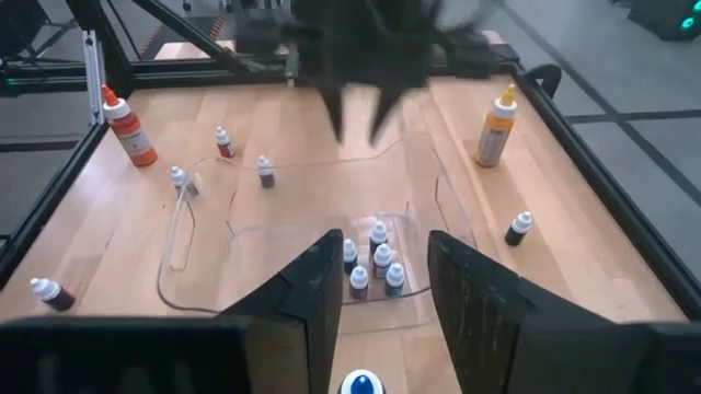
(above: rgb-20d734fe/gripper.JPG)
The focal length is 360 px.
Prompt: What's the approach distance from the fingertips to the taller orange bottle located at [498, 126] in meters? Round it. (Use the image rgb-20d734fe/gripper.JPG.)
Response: That'd be 0.37m.

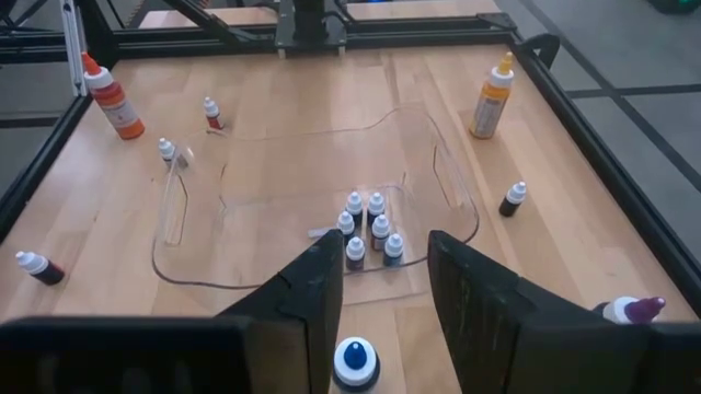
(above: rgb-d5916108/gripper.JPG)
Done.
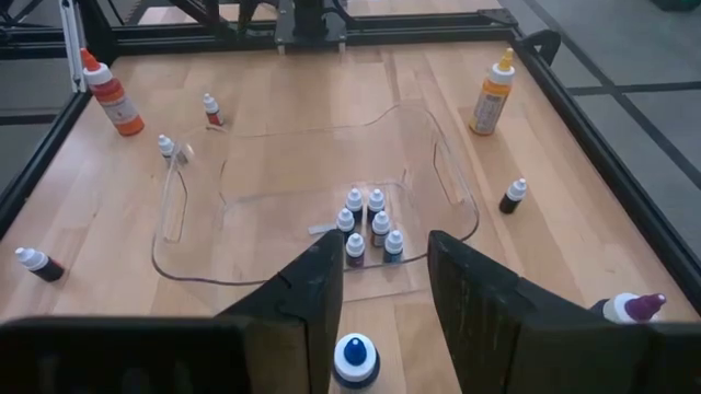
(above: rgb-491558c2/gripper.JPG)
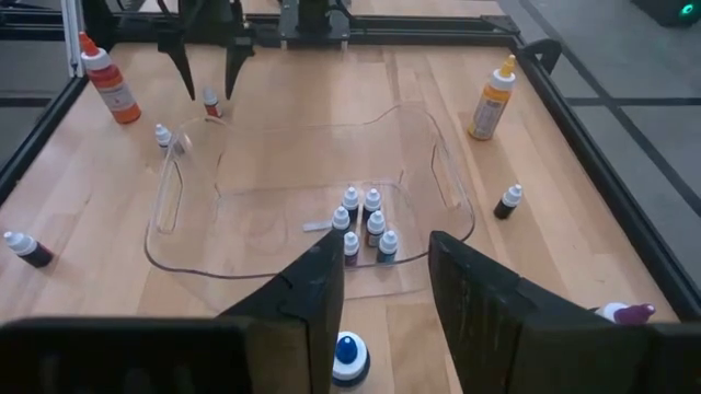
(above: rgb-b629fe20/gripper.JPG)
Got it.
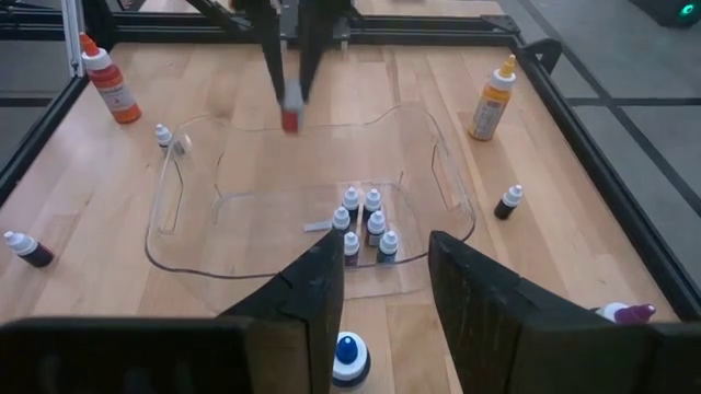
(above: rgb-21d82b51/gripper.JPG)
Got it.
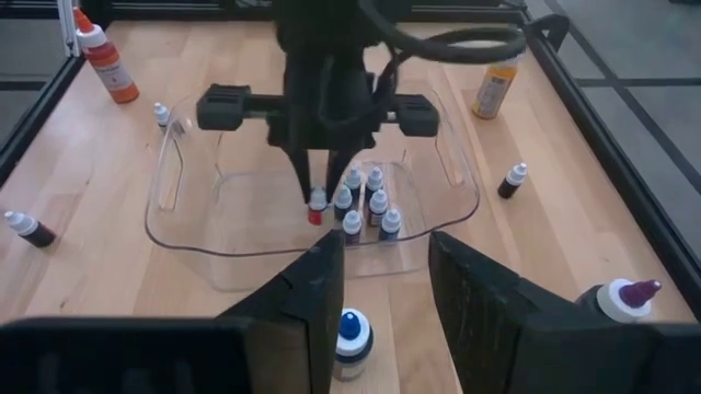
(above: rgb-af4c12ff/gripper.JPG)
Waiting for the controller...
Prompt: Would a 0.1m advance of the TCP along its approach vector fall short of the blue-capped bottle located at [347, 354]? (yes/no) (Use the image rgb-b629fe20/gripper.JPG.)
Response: no

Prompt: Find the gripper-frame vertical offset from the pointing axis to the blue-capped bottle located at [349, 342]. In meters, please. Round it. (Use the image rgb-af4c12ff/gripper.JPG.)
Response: 0.11m down in the wrist view.

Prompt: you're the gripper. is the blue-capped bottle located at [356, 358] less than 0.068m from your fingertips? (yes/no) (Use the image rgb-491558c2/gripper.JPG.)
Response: no

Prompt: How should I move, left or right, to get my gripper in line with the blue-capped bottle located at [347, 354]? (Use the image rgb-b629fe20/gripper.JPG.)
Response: For the blue-capped bottle located at [347, 354], it's left.

